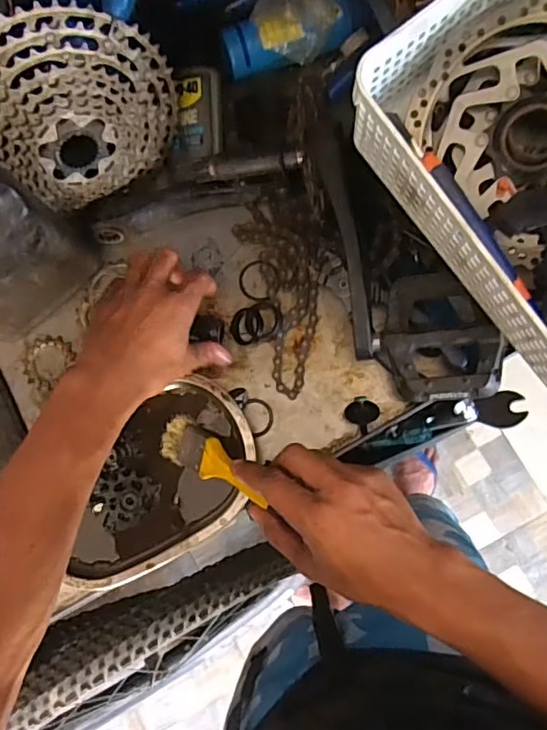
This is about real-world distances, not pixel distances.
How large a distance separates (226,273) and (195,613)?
459mm

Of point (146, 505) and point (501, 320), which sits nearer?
point (501, 320)

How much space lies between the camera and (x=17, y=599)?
1.056ft

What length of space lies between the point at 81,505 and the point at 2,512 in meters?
0.051

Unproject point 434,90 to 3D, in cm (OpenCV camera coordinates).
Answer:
(11.3, -19.3, 38.4)

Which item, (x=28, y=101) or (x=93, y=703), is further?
(x=93, y=703)

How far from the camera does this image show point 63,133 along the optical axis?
0.430 metres

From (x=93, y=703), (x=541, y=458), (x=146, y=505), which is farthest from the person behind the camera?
(x=541, y=458)

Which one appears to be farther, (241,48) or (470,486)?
(470,486)

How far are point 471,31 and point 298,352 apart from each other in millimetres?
283

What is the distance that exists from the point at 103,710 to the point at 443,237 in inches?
44.81

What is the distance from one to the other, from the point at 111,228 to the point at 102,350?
0.169 m

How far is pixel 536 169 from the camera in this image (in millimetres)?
375

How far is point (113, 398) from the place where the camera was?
0.395 metres

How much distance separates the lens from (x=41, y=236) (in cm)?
43.1

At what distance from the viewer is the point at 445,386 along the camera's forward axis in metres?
0.466

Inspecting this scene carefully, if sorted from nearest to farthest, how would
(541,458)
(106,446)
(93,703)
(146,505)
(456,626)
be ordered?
(456,626), (106,446), (146,505), (93,703), (541,458)

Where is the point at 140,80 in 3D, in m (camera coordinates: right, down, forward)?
(-0.108, -0.231, 0.444)

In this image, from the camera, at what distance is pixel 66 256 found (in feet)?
1.567

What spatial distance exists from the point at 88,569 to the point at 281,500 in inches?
8.62

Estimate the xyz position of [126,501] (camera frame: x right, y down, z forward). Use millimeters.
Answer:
(-134, 125, 502)

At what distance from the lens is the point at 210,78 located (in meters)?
0.498

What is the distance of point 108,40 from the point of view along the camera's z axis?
408 mm
